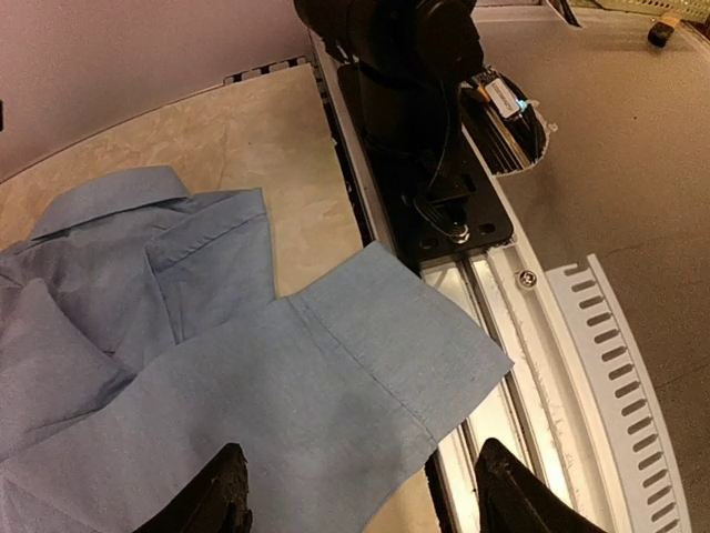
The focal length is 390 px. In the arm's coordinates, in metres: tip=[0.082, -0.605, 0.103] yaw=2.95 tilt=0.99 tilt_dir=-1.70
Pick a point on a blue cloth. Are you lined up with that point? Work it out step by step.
Blue cloth: at (141, 313)
Spot straight below the gripper: (377, 466)
Offset right in the picture: about -0.137 m
Offset up in the picture: about 0.080 m
Picture right, in the arm's axes = (cos(yaw), sin(yaw)) = (cos(2.95), sin(2.95)) = (-0.982, 0.190)
Picture up, in the arm's axes = (-sin(yaw), cos(yaw)) = (-0.190, -0.982)
Move = offset right * picture right + offset up * picture up = -0.137 * (-0.982, 0.190) + 0.080 * (-0.190, -0.982) = (0.119, -0.105) m
New position = tip + move = (0.082, -0.605) + (0.119, -0.105) = (0.201, -0.710) m
Distance to move = sqrt(0.119^2 + (-0.105)^2) = 0.159 m
Lined up (within 0.02 m)? 0.159 >= 0.02, so no
